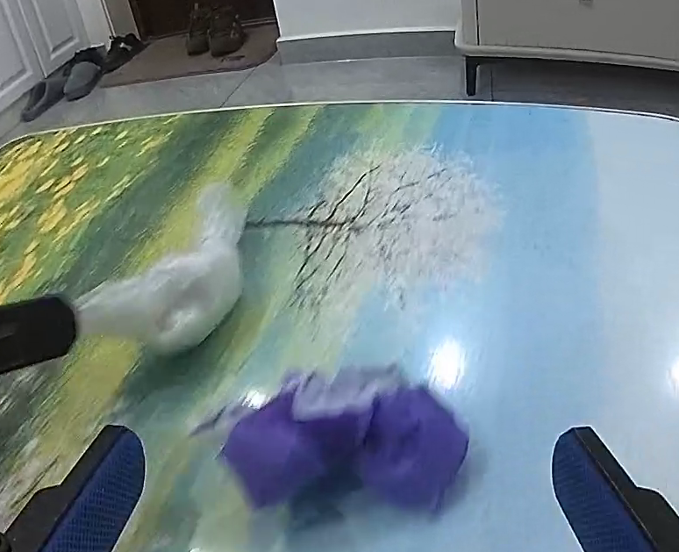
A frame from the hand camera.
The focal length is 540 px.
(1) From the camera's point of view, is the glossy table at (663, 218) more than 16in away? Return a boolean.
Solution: False
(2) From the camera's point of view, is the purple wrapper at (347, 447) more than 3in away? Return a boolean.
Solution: True
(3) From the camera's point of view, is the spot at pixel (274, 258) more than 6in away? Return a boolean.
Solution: True
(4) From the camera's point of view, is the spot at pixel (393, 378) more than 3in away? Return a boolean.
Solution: True
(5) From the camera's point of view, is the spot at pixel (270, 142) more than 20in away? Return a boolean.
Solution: False
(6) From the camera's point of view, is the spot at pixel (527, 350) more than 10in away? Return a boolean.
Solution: False
